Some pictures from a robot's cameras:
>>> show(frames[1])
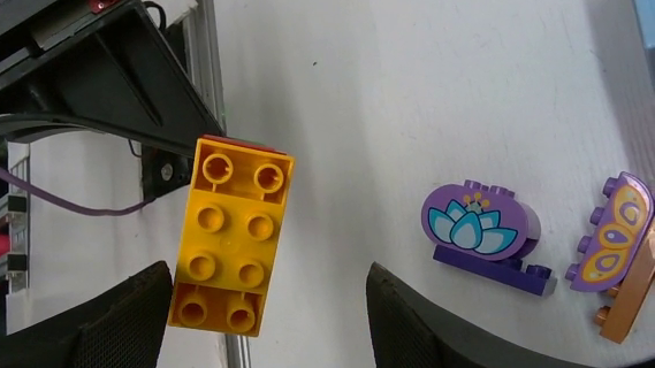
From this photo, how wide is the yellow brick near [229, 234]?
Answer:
0.031 meters
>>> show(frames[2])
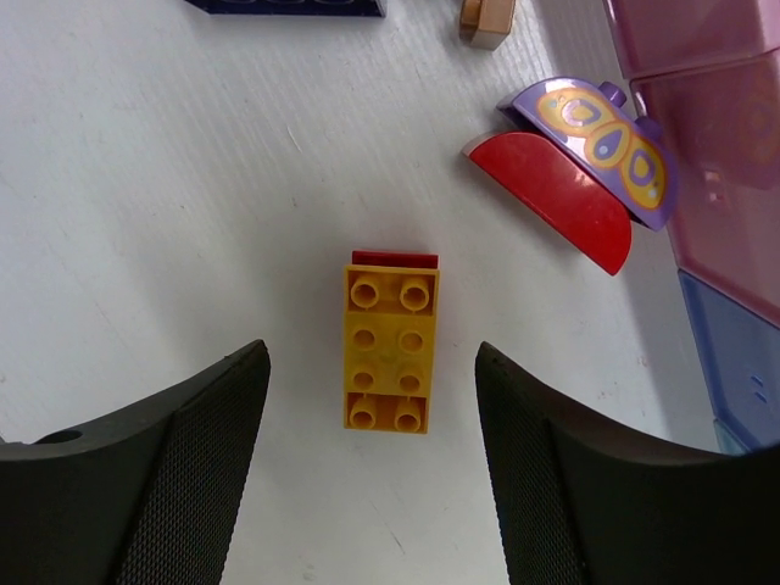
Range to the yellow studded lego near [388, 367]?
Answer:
0.167 meters
